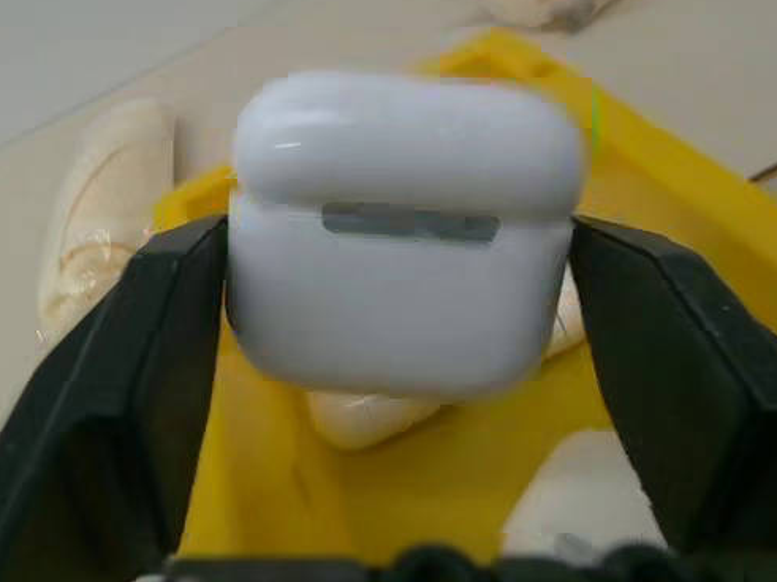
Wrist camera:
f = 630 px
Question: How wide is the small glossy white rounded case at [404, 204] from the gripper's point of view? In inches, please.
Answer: 1.9 in

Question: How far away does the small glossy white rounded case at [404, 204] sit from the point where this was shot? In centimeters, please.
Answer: 8.6 cm

